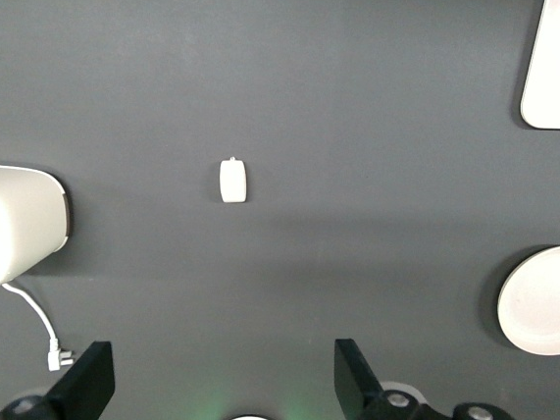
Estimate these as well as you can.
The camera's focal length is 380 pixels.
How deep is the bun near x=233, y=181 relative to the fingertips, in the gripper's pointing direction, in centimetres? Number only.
40.9
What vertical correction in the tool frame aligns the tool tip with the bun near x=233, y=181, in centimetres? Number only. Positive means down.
-8.6
